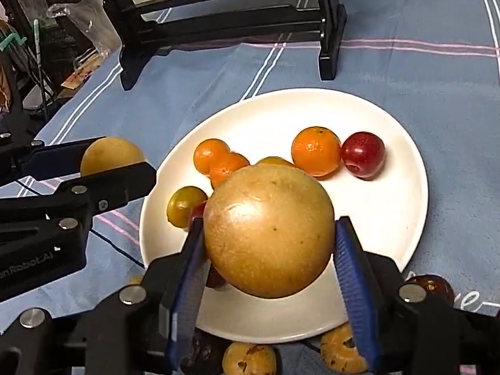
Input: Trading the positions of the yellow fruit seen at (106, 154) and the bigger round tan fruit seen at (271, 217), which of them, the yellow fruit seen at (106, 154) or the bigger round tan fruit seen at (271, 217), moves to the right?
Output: The yellow fruit
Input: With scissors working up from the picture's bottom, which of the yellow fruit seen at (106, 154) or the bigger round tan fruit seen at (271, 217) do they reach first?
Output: The bigger round tan fruit
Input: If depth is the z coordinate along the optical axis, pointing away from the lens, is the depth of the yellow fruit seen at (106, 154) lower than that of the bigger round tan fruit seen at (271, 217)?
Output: No
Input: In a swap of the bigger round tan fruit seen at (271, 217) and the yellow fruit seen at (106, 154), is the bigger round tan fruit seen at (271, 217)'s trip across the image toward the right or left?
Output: Left
